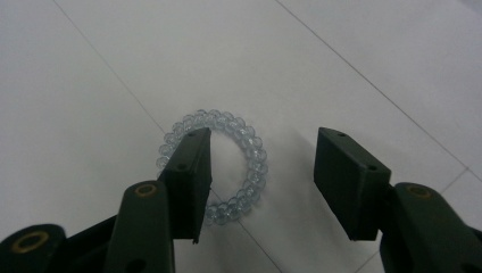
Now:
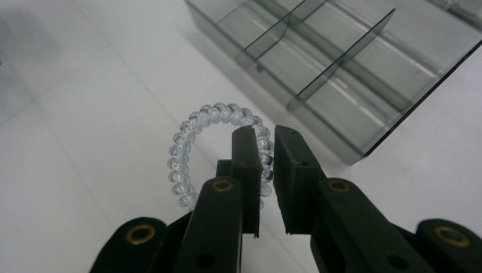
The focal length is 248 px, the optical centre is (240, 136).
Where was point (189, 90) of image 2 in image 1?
out of view
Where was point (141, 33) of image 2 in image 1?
out of view
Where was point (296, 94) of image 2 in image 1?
out of view
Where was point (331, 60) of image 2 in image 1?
out of view
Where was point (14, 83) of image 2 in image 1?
out of view
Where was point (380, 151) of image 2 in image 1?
out of view
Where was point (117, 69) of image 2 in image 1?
out of view
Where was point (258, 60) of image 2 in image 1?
out of view
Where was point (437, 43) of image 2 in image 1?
out of view
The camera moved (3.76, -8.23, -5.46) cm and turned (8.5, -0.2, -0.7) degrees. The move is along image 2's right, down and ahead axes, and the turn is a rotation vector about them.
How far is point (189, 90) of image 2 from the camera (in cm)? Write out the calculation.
In image 1: out of view, so can't triangulate
Depth: about 22.5 cm
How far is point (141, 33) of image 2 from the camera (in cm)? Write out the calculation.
In image 1: out of view, so can't triangulate
Depth: about 25.1 cm
